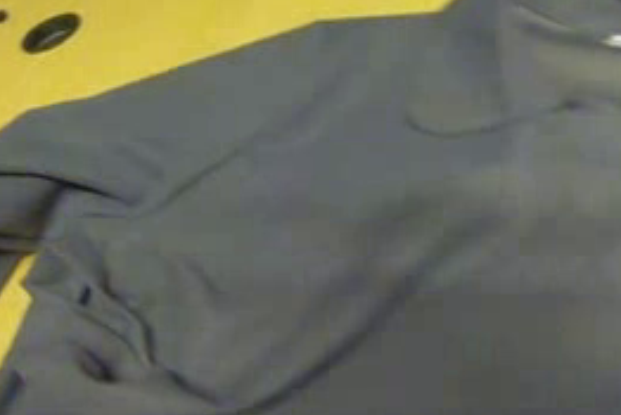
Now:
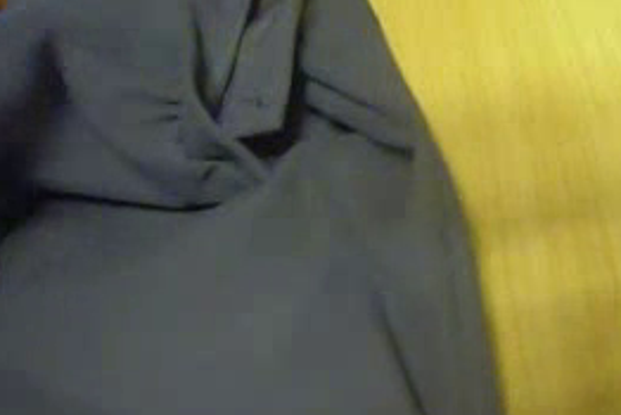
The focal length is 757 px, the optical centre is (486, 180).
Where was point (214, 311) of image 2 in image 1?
out of view
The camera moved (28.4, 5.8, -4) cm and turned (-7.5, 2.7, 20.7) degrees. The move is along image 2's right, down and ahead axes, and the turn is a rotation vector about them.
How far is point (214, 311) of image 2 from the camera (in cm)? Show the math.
Same point in image 1: out of view, so can't triangulate
Depth ≈ 24.2 cm
